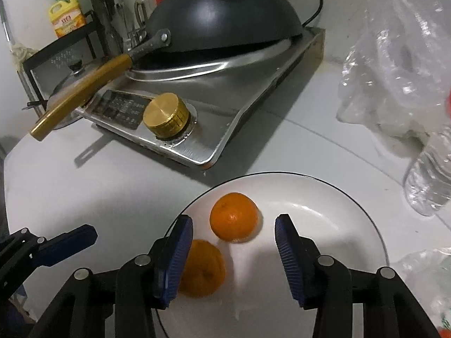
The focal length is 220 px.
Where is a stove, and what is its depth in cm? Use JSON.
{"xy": [219, 94], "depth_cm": 20.7}
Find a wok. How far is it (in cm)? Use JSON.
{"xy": [227, 13], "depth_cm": 24.8}
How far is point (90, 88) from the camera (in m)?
0.232
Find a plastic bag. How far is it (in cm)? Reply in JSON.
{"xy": [401, 68], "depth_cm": 16.0}
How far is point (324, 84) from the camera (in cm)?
35.3
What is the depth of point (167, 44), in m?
0.263
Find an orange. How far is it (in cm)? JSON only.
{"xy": [233, 217], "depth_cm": 15.6}
